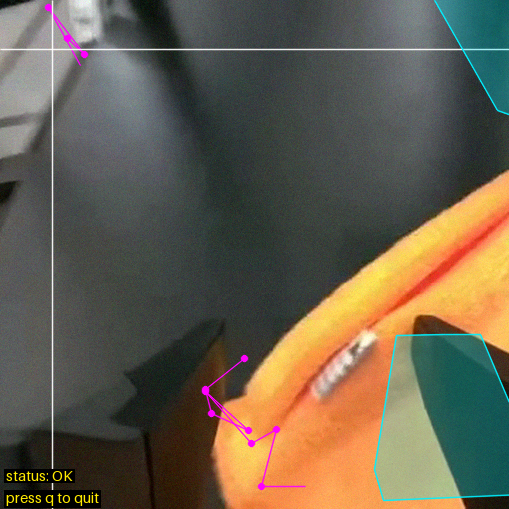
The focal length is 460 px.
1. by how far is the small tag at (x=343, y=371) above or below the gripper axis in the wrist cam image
1.4 centimeters down
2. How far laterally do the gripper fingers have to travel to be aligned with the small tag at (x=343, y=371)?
0.7 centimeters right
